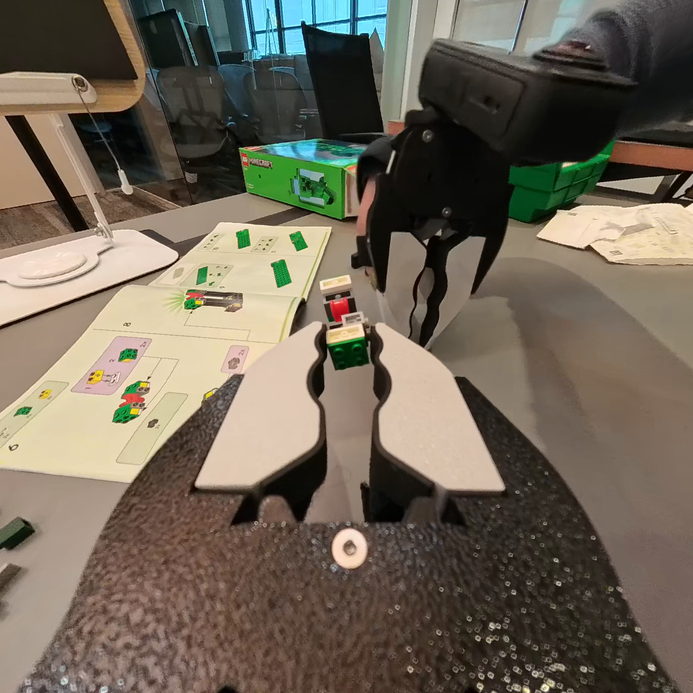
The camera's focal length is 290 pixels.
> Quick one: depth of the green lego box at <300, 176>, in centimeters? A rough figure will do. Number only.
49
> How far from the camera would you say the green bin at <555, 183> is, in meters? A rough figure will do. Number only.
0.43
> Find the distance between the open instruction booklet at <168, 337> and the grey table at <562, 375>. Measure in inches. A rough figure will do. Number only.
13
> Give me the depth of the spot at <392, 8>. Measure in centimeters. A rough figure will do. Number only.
314
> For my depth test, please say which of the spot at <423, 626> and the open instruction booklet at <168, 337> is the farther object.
open instruction booklet at <168, 337>
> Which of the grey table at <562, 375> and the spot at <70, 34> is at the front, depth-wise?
grey table at <562, 375>
